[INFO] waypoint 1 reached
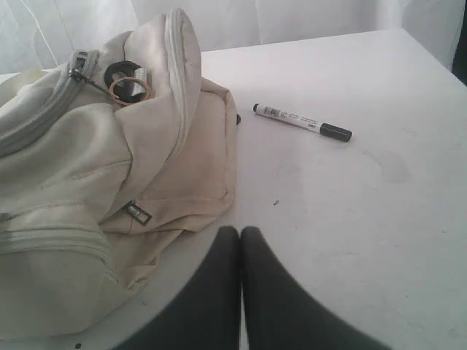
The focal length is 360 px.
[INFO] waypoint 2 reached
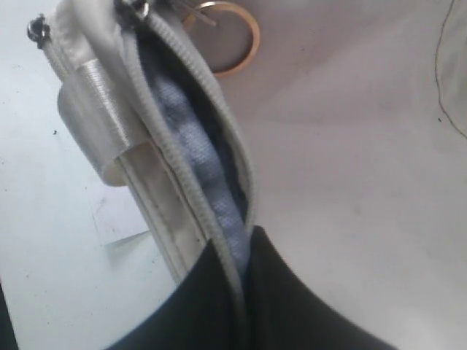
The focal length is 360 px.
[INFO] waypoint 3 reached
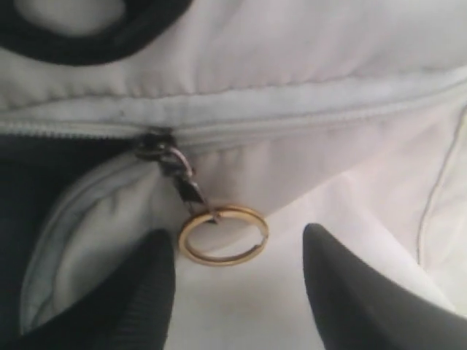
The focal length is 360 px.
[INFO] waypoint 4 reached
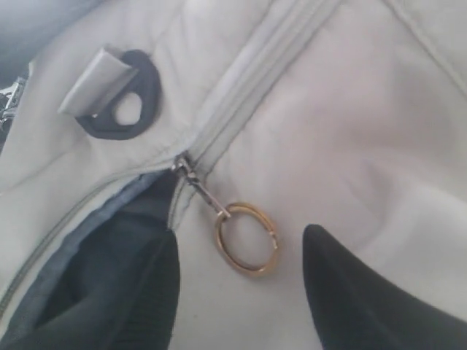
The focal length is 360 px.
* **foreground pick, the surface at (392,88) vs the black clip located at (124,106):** the surface at (392,88)
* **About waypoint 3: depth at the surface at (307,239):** 4.4 in
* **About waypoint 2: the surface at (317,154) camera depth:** 10.9 in
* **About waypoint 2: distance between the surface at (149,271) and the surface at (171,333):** 9.1 in
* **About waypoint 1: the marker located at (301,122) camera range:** 17.5 in
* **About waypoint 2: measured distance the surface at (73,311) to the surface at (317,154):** 8.8 in
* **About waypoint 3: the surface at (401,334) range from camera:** 2.4 in
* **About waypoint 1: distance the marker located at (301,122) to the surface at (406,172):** 5.4 in
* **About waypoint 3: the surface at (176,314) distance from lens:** 5.0 in
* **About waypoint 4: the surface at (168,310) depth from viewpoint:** 4.1 in
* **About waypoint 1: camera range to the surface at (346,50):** 24.3 in
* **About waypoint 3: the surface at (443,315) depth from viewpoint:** 2.6 in
